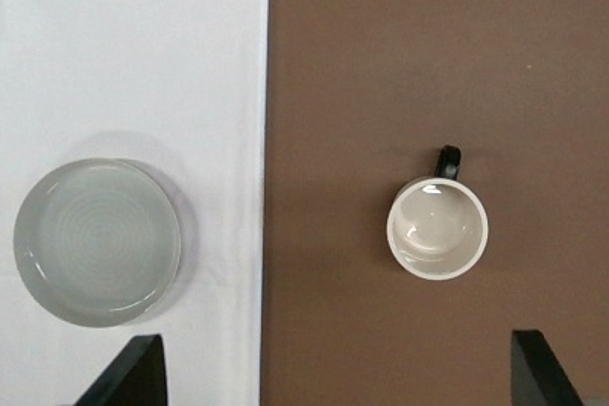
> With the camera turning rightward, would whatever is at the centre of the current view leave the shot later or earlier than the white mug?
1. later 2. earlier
2. earlier
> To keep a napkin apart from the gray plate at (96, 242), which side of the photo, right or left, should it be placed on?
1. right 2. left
1. right
